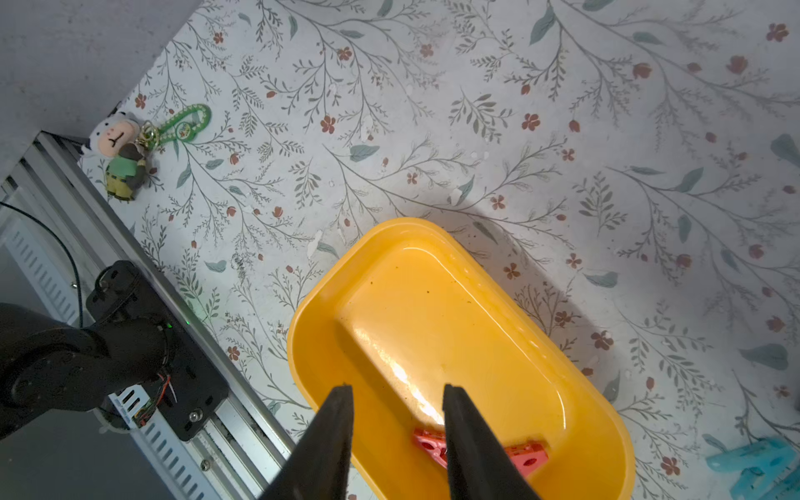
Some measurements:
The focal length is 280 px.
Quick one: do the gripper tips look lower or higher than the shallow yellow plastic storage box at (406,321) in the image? Lower
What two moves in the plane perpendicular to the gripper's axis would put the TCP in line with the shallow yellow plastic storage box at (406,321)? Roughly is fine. Right 8 millimeters; down 98 millimeters
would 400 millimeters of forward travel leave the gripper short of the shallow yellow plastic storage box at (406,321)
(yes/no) No
